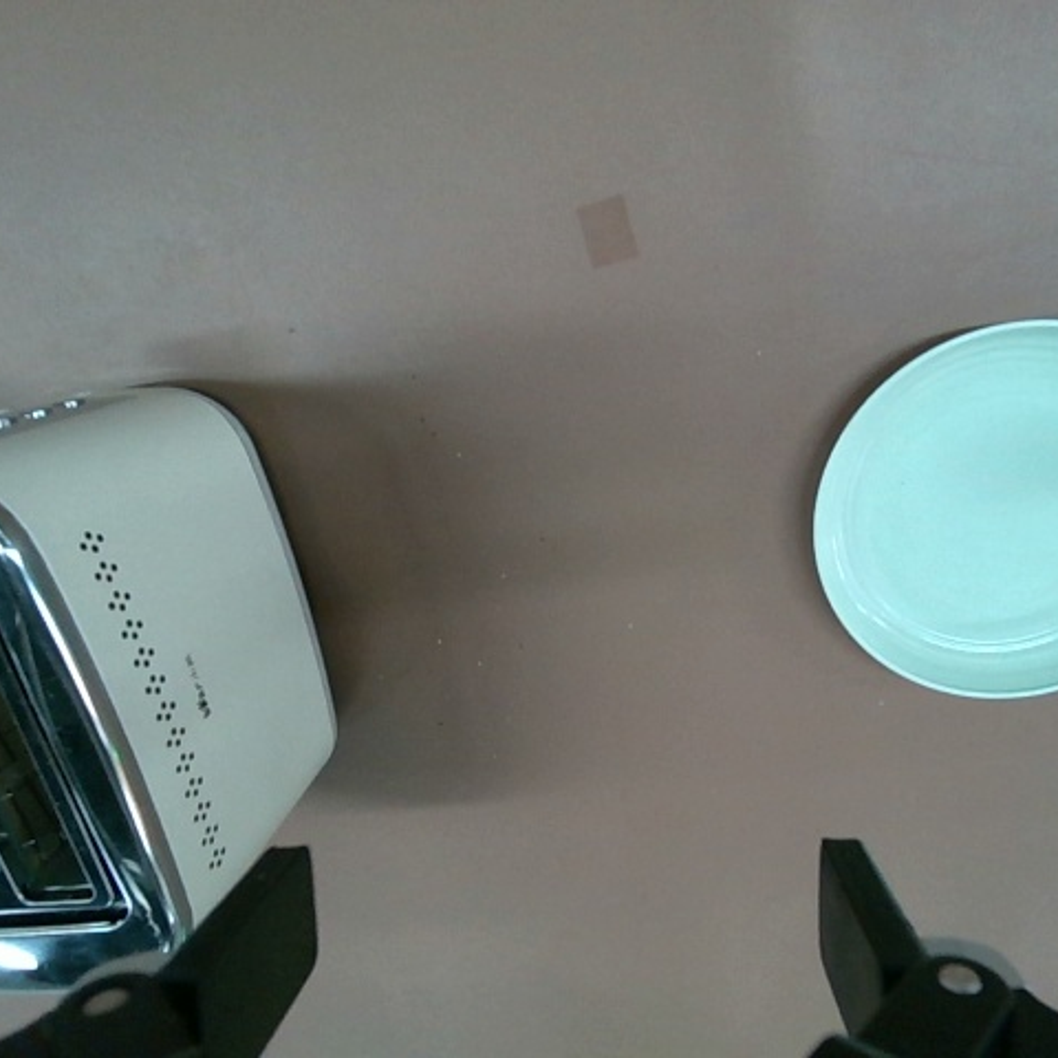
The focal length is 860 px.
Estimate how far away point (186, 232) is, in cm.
43.8
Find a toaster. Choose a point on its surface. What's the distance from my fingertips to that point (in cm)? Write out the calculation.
Where the fingertips would meet: pixel (572, 861), depth ≈ 16.4 cm
Toaster: pixel (102, 684), depth ≈ 33.4 cm
Ahead = object depth − fingertip depth = 33.4 − 16.4 = 17.0 cm
Right of the fingertips ≈ -19.6 cm
Down from the fingertips ≈ -0.5 cm
Straight-line distance = √(ahead² + right² + down²) = √(17.0² + (-19.6)² + (-0.5)²) = 26.0 cm
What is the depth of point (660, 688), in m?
0.50
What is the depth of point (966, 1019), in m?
0.10
